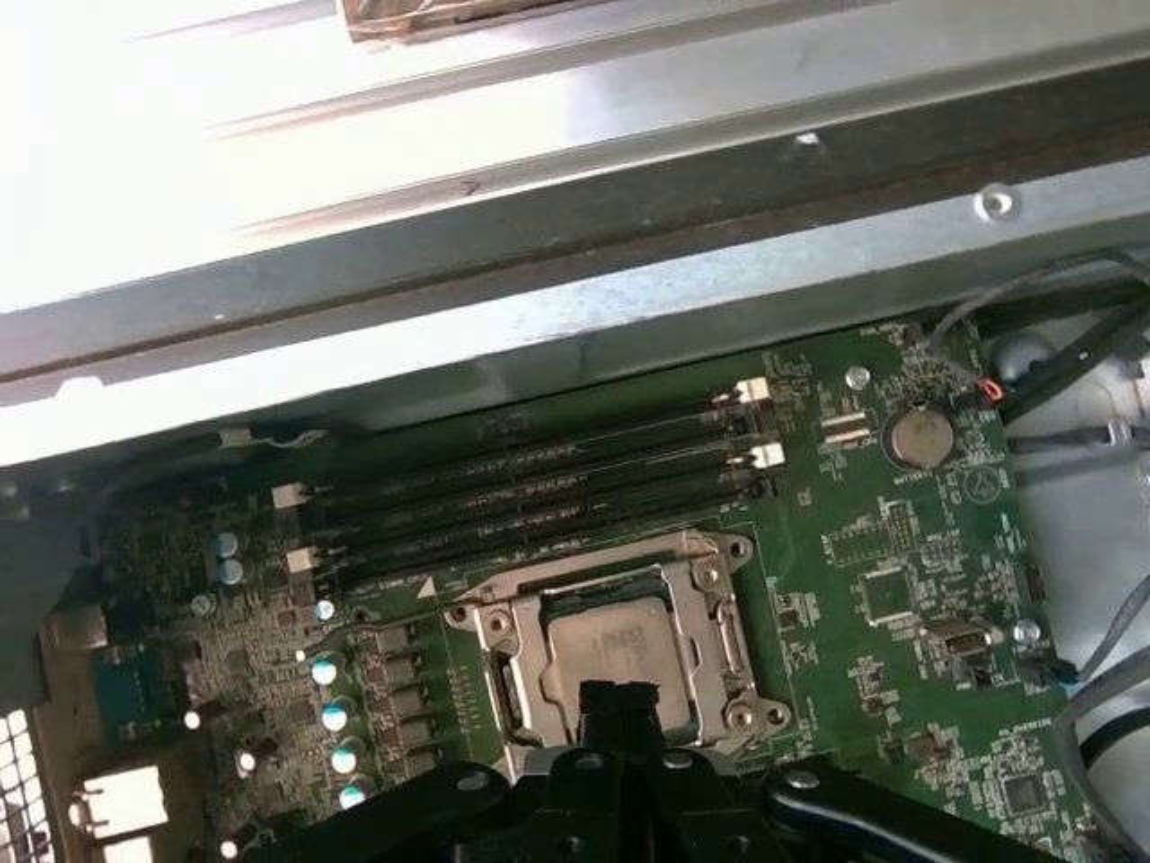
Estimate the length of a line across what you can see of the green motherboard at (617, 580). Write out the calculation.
Physical size ~ 30.5 cm
Edges: (104, 566), (1041, 592)
Size in the image = sqrt((1041 - 104)**2 + (592 - 566)**2) = 937 px
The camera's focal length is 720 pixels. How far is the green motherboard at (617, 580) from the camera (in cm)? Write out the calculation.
Distance from the camera = focal length * physical size / size in the image = 720 * 30.5 / 937 = 23.4 cm
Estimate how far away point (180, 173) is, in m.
0.264
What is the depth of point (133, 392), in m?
0.087
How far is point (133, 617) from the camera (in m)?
0.223
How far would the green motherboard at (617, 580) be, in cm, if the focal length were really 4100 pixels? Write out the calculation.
Distance from the camera = focal length * physical size / size in the image = 4100 * 30.5 / 937 = 133.5 cm
